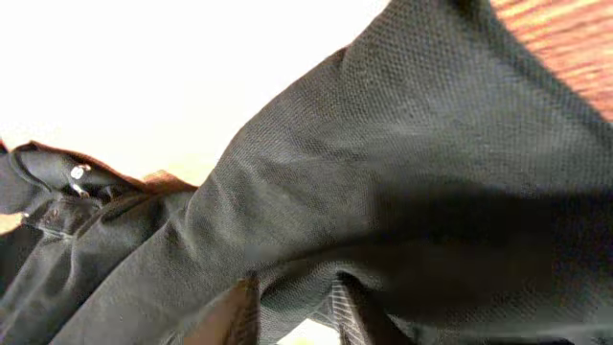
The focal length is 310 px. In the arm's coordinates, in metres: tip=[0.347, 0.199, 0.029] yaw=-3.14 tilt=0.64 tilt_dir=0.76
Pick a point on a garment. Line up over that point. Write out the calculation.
Garment: at (412, 181)
Where the gripper would land: (328, 239)
Offset right in the picture ≈ 0.018 m
Offset up in the picture ≈ 0.028 m
Picture right, in the arm's axes = (cos(yaw), sin(yaw)) = (cos(-3.14), sin(-3.14)) = (-1.000, -0.002)
Picture up, in the arm's axes = (-sin(yaw), cos(yaw)) = (0.002, -1.000)
Move = offset right * picture right + offset up * picture up = 0.018 * (-1.000, -0.002) + 0.028 * (0.002, -1.000) = (-0.018, -0.028) m
Target = tip + move = (0.347, 0.199) + (-0.018, -0.028) = (0.329, 0.171) m
Distance to move = sqrt((-0.018)^2 + (-0.028)^2) = 0.033 m
Lined up before the move (within 0.02 m)? 0.033 >= 0.02, so no
